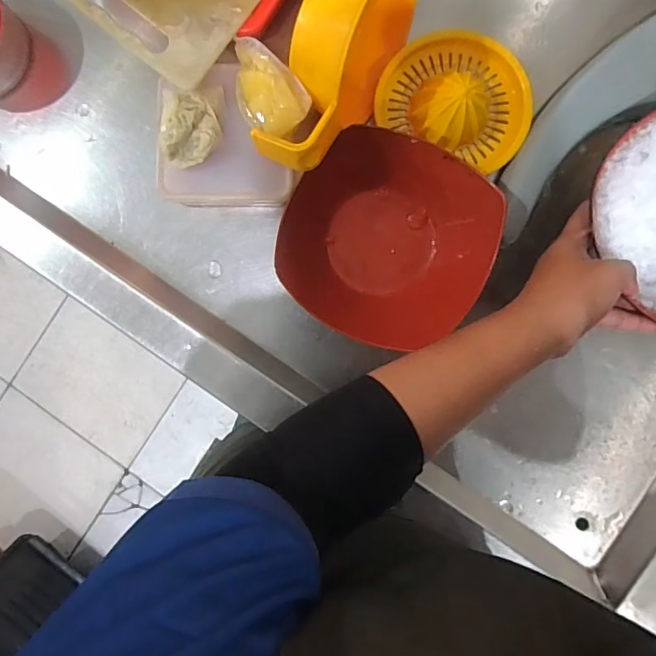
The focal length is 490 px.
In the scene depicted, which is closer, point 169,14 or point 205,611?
point 205,611

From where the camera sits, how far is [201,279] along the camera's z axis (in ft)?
1.51

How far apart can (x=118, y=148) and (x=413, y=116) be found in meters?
0.29

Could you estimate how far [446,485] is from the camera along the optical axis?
1.605 ft

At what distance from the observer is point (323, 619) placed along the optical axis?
0.22 m

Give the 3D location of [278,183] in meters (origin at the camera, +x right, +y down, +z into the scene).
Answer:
(-0.042, -0.123, 0.401)

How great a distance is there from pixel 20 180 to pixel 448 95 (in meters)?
0.41

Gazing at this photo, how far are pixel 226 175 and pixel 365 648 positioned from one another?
0.34m

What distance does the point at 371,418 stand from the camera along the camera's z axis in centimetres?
32.5

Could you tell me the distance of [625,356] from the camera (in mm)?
490

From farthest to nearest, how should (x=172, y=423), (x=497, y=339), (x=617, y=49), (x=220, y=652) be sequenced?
1. (x=172, y=423)
2. (x=617, y=49)
3. (x=497, y=339)
4. (x=220, y=652)

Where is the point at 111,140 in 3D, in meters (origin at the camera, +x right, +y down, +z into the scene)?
(-0.217, -0.188, 0.452)

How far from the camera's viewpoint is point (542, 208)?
0.47 meters

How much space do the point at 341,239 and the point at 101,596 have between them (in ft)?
1.12

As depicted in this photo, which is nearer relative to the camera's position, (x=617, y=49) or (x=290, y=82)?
(x=290, y=82)

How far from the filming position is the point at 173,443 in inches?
56.43

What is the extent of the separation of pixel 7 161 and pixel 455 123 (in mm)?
433

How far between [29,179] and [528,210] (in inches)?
18.52

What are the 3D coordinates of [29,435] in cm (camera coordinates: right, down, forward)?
(-92.5, 32.8, 148.5)

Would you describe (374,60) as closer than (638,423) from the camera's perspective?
Yes

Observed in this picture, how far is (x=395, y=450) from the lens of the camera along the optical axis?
330mm

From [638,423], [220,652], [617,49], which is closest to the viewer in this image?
[220,652]

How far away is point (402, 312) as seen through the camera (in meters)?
0.42
